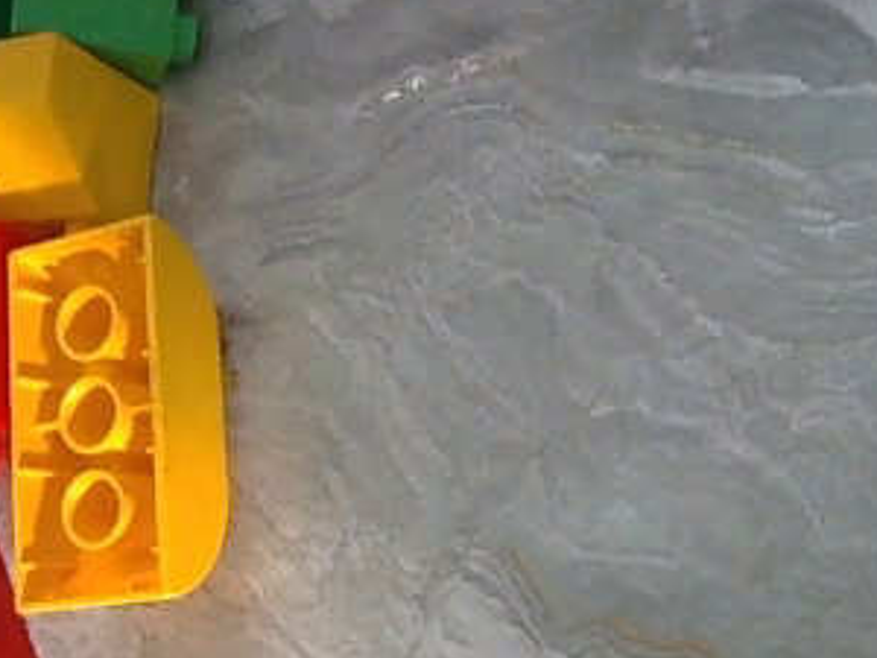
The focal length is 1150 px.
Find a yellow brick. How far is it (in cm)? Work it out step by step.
Location: (42, 133)
Opposite edges: (34, 221), (40, 34)
Apparent span = √((40 − 34)² + (221 − 34)²) = 187 px
True span ≈ 3.5 cm
Depth = focal length × true span ÷ apparent span = 1150 × 3.5 ÷ 187 = 21.5 cm
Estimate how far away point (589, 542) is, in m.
0.177
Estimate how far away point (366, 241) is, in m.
0.202
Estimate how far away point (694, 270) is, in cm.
17.6
